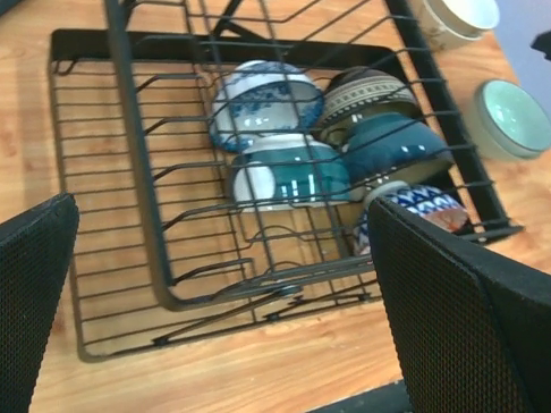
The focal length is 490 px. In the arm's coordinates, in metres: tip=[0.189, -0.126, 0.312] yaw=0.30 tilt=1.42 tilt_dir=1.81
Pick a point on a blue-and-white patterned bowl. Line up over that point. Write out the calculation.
Blue-and-white patterned bowl: pixel (268, 101)
Going straight down, the gripper lands at: (161, 264)
Offset right in the picture: about 0.124 m
Offset up in the picture: about 0.212 m
Picture right, in the arm's axes = (cos(yaw), sin(yaw)) = (cos(0.30), sin(0.30)) = (0.955, 0.296)
Picture up, in the arm's axes = (-sin(yaw), cos(yaw)) = (-0.296, 0.955)
Move = offset right * picture right + offset up * picture up = 0.124 * (0.955, 0.296) + 0.212 * (-0.296, 0.955) = (0.056, 0.239) m
New position = tip + move = (0.189, -0.126) + (0.056, 0.239) = (0.245, 0.113) m
Distance to move = sqrt(0.056^2 + 0.239^2) = 0.245 m
Lined up before moving (within 0.02 m)? 0.245 >= 0.02, so no
